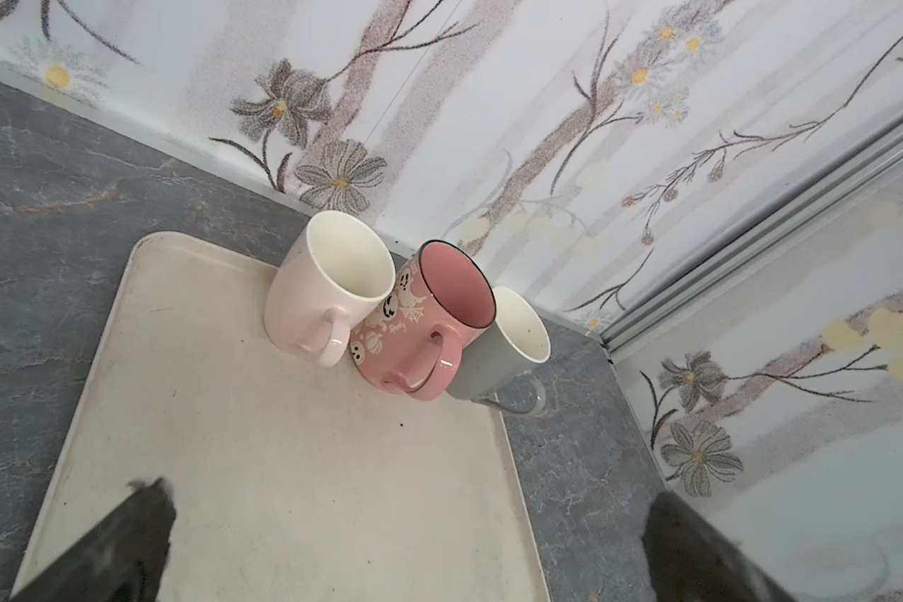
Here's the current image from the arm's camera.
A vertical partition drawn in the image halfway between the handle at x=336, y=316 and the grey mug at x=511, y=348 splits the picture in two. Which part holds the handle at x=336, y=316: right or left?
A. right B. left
B.
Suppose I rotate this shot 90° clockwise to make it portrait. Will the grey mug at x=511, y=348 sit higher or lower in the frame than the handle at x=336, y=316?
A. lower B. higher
A.
